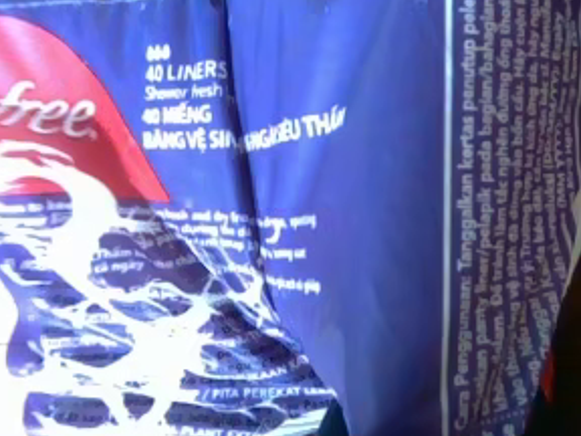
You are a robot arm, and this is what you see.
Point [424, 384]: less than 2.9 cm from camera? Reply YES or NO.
NO

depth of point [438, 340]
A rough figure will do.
about 6 cm

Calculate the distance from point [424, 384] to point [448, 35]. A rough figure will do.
about 3 cm

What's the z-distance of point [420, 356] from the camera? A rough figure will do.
about 6 cm

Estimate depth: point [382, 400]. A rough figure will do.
about 7 cm

